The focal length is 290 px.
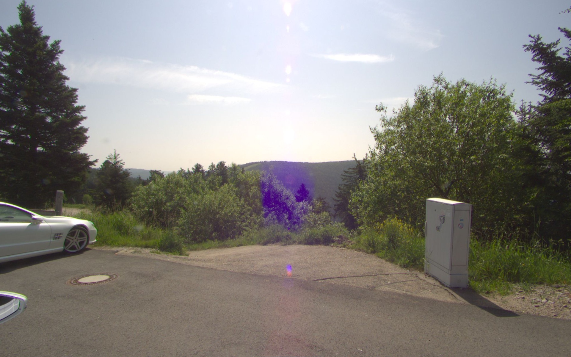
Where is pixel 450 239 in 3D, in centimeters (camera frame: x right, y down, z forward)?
(262, 84, 465)

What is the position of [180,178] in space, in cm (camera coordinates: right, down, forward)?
(-878, -39, 2428)

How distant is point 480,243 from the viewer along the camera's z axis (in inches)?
221

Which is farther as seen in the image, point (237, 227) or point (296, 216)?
point (296, 216)

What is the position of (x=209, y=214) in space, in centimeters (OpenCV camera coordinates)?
(-431, 168, 1652)

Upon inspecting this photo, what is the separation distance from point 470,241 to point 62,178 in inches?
803

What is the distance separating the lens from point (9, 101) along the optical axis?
52.3 feet

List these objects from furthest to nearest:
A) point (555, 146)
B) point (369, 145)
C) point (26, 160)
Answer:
point (26, 160) > point (369, 145) > point (555, 146)

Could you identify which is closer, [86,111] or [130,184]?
[86,111]

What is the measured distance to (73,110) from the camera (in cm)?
1785

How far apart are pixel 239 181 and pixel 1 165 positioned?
42.2ft

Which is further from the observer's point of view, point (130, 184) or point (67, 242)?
point (130, 184)

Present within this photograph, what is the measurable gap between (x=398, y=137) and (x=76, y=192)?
18.9 meters

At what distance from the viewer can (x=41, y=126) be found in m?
15.9

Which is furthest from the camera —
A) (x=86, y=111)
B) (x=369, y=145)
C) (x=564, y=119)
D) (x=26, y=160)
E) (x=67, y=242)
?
(x=86, y=111)

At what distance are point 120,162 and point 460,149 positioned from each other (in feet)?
97.1

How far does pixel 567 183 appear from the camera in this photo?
852 cm

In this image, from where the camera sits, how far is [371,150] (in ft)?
42.1

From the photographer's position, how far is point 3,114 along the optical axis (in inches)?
600

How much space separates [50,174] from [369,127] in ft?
56.9

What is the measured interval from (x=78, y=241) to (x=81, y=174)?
13.1 m

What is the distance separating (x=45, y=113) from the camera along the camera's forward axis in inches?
660

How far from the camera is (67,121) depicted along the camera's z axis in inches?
656
